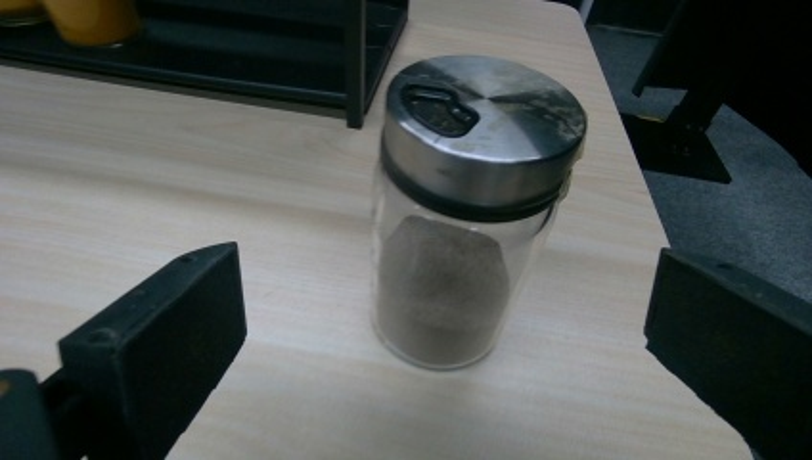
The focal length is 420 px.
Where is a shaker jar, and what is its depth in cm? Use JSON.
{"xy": [483, 135], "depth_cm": 14.1}
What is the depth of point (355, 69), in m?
0.330
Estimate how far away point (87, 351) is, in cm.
5.7
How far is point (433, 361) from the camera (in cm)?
21.5
